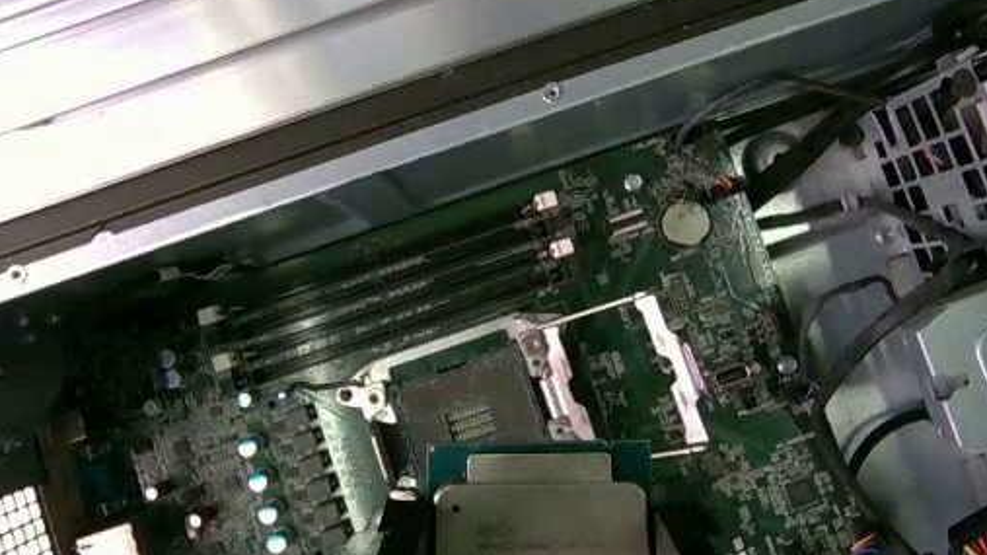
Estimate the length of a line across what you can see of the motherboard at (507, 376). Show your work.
Real size ~ 30.9 cm
Edge pixels: (77, 378), (801, 375)
Size in pixels = sqrt((801 - 77)**2 + (378 - 375)**2) = 724 px
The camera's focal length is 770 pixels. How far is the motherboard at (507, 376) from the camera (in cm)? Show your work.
Depth = focal length * real size / size in pixels = 770 * 30.9 / 724 = 32.9 cm
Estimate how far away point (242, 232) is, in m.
0.273
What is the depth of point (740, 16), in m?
0.187
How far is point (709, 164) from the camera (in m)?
0.333
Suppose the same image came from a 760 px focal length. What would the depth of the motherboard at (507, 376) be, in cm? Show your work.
Depth = focal length * real size / size in pixels = 760 * 30.9 / 724 = 32.4 cm
